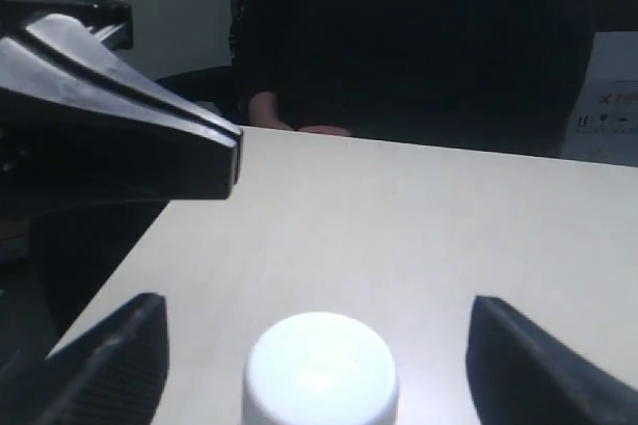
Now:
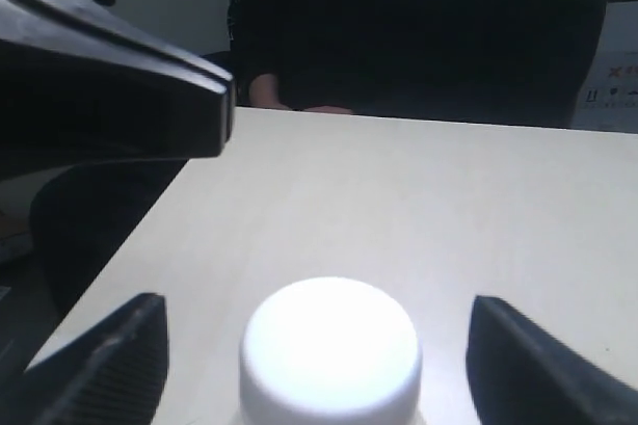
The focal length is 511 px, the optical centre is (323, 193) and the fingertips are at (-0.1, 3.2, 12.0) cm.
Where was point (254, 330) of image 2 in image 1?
[257, 360]
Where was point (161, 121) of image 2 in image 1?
[178, 169]
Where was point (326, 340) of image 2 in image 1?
[319, 369]
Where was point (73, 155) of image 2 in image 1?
[92, 194]
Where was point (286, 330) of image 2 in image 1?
[284, 361]
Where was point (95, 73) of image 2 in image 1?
[123, 129]
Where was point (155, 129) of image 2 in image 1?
[172, 176]
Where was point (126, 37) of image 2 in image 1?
[151, 96]
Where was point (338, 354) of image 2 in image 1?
[328, 382]
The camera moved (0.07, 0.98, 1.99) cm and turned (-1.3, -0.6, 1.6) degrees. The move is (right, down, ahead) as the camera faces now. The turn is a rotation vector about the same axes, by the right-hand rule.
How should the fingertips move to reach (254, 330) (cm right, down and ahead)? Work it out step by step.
Same point in image 1: (257, 360)
Lens distortion: small
With the camera's turn undone = (257, 360) rotated by (1.3, 0.6, -1.6) degrees = (267, 349)
Shift in y = 349 - 330 = 19 px
Pixels from centre = 349 - 193 = 156 px
Depth = (focal length × move down - pixels from centre × move ahead) / shift = (511 × 0.98 - 156 × 1.99) / 19 = (500.78 - 310.44) / 19 = 190.34 / 19 = 10.0 cm
Right of the camera = (x - centre x) × depth / focal length = (254 - 323) × 10.0 / 511 = -1.4 cm
Down from the camera = (y - centre y) × depth / focal length = (330 - 193) × 10.0 / 511 = 2.7 cm
From the fingertips = (right, down, depth) - fingertips = (-1.4, 2.7, 10.0) - (-0.1, 3.2, 12.0) = (-1.3, -0.5, -2.0) cm
Would closing now pinch that exact spot? maybe
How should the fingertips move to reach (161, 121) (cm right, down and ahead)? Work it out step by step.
Same point in image 1: (178, 169)
Lens distortion: small
With the camera's turn undone = (178, 169) rotated by (1.3, 0.6, -1.6) degrees = (183, 161)
Shift in y = 161 - 121 = 40 px
Pixels from centre = 161 - 193 = -32 px
Depth = (focal length × move down - pixels from centre × move ahead) / shift = (511 × 0.98 - (-32) × 1.99) / 40 = (500.78 - (-63.68)) / 40 = 564.46 / 40 = 14.1 cm
Right of the camera = (x - centre x) × depth / focal length = (161 - 323) × 14.1 / 511 = -4.5 cm
Down from the camera = (y - centre y) × depth / focal length = (121 - 193) × 14.1 / 511 = -2.0 cm
From the fingertips = (right, down, depth) - fingertips = (-4.5, -2.0, 14.1) - (-0.1, 3.2, 12.0) = (-4.4, -5.2, 2.1) cm
Would closing now pinch that exact spot? no
